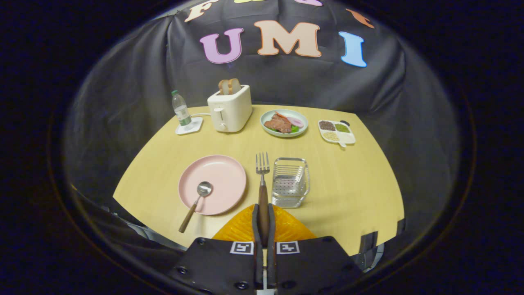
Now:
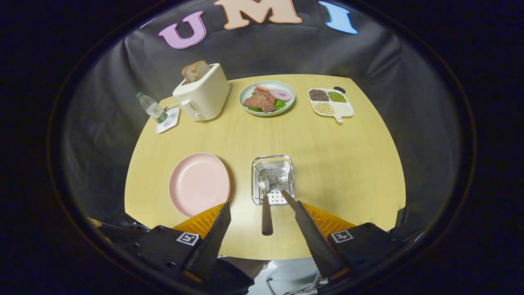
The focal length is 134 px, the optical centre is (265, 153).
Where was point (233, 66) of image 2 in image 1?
[256, 92]
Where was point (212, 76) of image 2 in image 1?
[244, 94]
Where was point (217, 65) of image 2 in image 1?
[247, 87]
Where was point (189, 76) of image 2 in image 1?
[224, 89]
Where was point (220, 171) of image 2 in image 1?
[238, 173]
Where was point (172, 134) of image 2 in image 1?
[192, 138]
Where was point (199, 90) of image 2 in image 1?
[231, 102]
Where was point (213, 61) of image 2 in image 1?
[243, 83]
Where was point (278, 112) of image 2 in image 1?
[292, 134]
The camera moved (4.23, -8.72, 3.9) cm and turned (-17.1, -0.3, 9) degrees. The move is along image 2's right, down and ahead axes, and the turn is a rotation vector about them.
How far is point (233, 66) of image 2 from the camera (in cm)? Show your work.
In image 1: (256, 92)
Lens distortion: too large to triangulate
Estimated depth ≈ 56.0 cm
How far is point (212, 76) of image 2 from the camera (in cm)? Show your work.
In image 1: (244, 94)
Lens distortion: too large to triangulate
Estimated depth ≈ 35.8 cm
